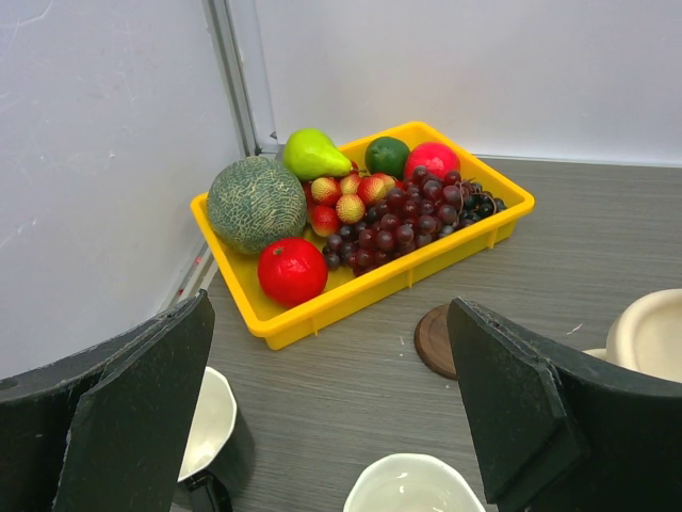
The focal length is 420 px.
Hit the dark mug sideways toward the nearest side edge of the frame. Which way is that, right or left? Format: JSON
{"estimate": "left"}

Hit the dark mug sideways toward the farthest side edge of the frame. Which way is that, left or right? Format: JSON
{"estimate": "right"}

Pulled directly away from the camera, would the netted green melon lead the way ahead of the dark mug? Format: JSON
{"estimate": "yes"}

